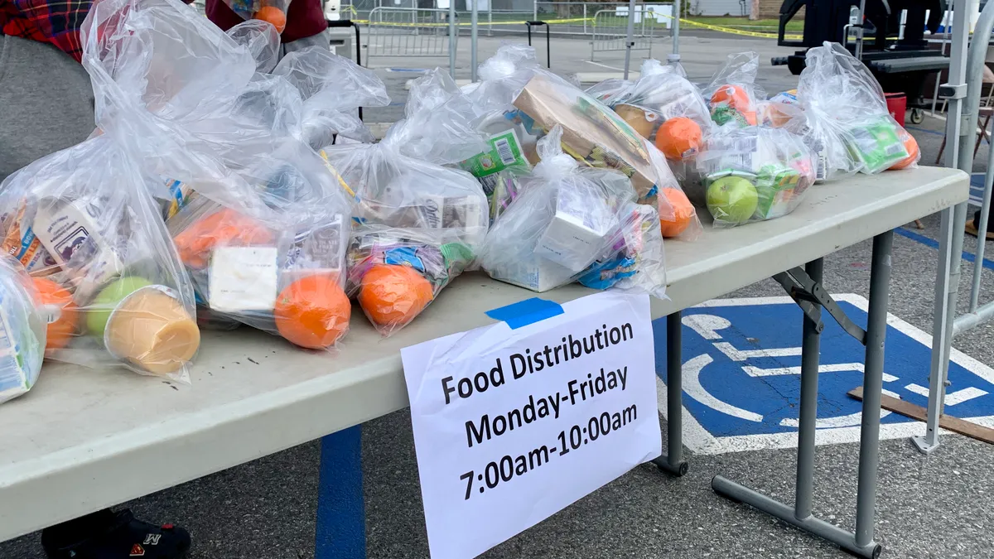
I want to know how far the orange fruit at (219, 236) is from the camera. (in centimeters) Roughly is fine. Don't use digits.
one hundred two centimetres
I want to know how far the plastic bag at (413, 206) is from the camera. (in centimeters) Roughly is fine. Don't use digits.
one hundred sixteen centimetres
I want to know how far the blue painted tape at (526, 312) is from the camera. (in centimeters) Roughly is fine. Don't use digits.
one hundred eleven centimetres
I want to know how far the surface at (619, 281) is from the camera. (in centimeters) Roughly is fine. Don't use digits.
one hundred sixteen centimetres
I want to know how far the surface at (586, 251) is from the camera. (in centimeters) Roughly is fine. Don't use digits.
one hundred thirteen centimetres
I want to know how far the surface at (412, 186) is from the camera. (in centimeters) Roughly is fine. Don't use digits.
one hundred eighteen centimetres
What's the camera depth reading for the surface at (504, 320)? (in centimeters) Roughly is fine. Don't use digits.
one hundred nine centimetres
